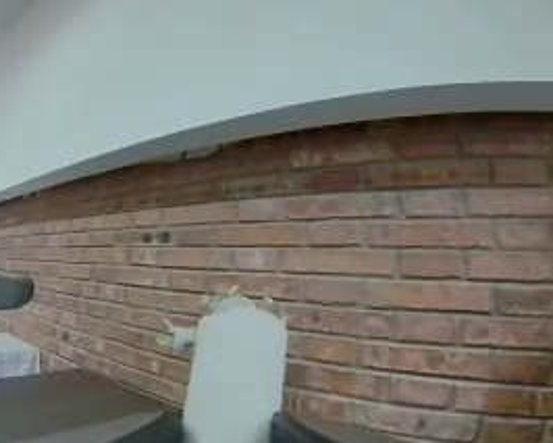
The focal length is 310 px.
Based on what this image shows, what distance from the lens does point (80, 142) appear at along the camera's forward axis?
88.4 cm

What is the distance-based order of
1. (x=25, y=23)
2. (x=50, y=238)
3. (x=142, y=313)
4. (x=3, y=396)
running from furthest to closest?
(x=25, y=23) → (x=50, y=238) → (x=142, y=313) → (x=3, y=396)

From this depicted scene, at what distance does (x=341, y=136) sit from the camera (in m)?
0.687

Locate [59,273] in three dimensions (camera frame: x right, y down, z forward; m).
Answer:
(-0.821, 0.181, 1.004)

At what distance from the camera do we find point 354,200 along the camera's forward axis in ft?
2.110

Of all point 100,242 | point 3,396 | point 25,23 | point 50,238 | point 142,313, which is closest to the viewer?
point 3,396

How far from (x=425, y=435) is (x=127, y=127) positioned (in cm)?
98.3

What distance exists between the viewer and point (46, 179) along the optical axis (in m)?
1.018

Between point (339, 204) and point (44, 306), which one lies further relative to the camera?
point (44, 306)

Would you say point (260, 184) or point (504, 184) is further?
point (260, 184)

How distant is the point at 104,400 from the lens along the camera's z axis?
2.047ft

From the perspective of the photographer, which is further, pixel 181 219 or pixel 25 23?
pixel 25 23

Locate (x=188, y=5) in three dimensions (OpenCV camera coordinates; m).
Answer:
(-0.234, -0.635, 0.812)

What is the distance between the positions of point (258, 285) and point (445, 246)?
38.4 centimetres

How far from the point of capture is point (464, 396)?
47.1cm

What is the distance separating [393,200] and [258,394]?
0.578 metres

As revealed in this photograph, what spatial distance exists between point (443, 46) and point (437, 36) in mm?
26

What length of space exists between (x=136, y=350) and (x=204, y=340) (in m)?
0.822

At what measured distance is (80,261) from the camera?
96.1cm

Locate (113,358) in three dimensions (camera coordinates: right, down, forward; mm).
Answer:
(-484, 406, 797)

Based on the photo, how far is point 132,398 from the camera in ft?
2.192

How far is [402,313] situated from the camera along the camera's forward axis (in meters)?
0.554

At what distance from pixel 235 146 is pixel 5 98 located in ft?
5.538
